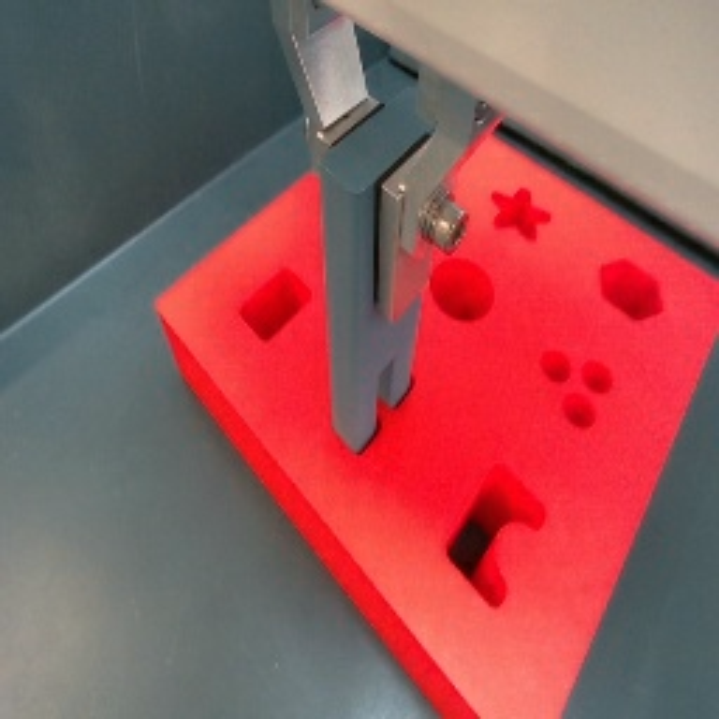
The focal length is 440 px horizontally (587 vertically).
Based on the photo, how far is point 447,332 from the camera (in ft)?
0.75

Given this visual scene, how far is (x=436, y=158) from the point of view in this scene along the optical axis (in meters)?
0.11

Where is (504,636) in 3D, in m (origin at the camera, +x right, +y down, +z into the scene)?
(0.058, 0.078, 0.164)

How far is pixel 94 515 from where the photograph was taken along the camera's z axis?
0.767 feet

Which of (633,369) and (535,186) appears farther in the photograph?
(535,186)

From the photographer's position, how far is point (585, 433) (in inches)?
7.99

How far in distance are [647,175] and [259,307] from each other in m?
0.20

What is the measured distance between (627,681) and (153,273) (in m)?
0.33

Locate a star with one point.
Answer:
(518, 209)

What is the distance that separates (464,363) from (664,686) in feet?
0.47

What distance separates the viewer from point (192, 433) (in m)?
0.26

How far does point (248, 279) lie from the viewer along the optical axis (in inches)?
9.59

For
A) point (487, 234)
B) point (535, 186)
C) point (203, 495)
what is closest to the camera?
point (203, 495)

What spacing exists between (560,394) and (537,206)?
10.7cm

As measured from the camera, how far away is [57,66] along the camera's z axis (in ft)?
0.88

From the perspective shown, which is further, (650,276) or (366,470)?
(650,276)

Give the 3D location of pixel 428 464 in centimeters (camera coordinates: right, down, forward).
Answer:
(3.4, 3.5, 19.5)

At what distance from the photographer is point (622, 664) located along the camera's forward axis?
0.672ft
